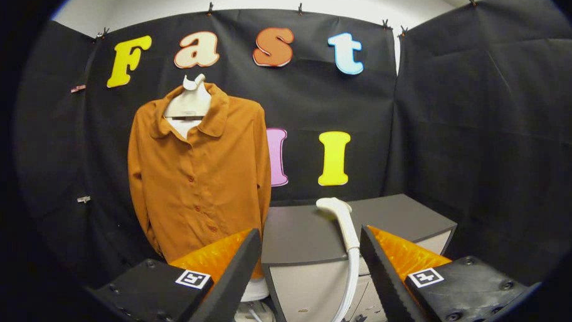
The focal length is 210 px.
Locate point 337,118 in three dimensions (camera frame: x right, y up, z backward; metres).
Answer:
(0.257, 0.244, -0.985)

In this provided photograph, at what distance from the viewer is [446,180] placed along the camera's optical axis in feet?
2.223

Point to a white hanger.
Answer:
(190, 98)

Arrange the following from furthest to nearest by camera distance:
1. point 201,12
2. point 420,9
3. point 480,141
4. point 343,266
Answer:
point 420,9 > point 201,12 > point 480,141 > point 343,266

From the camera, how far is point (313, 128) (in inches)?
38.59

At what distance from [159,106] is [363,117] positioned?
0.932m

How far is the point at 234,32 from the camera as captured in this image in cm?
83.1

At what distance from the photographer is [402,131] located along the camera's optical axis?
98.2cm

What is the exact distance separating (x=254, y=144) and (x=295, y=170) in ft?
1.677

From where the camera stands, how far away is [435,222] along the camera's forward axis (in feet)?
1.461

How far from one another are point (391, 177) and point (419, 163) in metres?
0.226

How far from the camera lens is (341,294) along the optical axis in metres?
0.416

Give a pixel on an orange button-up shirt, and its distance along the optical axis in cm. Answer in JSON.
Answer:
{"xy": [198, 180], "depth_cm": 51.5}

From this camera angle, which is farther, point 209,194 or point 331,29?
point 331,29

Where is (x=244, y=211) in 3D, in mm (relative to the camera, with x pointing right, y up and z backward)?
(-112, -156, -529)

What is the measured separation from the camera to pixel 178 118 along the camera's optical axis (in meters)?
0.513

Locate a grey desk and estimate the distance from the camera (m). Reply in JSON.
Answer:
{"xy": [308, 234], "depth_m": 0.500}

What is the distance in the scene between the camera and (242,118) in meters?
0.524

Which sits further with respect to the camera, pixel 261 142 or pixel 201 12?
pixel 201 12

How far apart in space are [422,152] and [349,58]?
2.238ft
